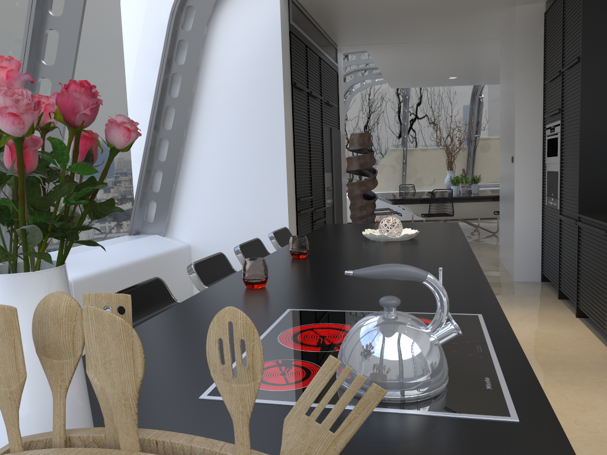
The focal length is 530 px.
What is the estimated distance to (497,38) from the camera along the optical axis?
22.4 ft

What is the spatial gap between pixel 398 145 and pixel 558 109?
7.63 metres

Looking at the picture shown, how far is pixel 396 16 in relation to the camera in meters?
5.68

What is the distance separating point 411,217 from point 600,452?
10143 mm

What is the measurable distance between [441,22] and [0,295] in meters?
6.08

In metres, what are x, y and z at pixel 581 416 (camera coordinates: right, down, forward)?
(1.39, 0.95, 2.64)

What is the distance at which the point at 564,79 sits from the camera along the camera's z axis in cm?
462

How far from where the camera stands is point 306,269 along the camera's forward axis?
2.25 metres

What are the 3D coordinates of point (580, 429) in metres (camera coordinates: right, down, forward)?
(1.32, 0.97, 2.51)

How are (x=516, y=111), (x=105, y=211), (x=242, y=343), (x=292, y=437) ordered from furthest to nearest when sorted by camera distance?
(x=516, y=111) > (x=242, y=343) > (x=105, y=211) > (x=292, y=437)

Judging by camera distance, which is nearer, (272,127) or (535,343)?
(535,343)

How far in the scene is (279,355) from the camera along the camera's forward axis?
1.19m

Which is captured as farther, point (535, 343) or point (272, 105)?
point (272, 105)

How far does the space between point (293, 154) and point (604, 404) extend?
124 inches

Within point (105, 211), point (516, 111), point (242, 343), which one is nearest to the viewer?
point (105, 211)

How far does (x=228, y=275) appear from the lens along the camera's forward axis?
2.77 m

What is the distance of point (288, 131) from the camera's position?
15.5 ft

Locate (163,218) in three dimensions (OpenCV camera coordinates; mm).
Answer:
(-1308, -81, 4927)

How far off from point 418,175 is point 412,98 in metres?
1.83

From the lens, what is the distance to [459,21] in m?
5.95

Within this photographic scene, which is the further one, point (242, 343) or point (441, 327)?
point (242, 343)

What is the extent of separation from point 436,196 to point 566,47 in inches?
167

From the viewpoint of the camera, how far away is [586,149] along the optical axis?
4157mm
